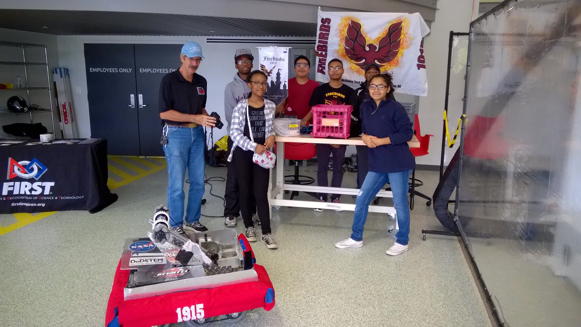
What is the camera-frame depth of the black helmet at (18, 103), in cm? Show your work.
Opposite edges: (6, 105), (27, 105)
True size across the view ≈ 34.6 cm
Apparent size = 27 - 6 = 21 px
Focal length ≈ 400 px
Depth = focal length · true size / apparent size = 400 · 34.6 / 21 = 659.0 cm
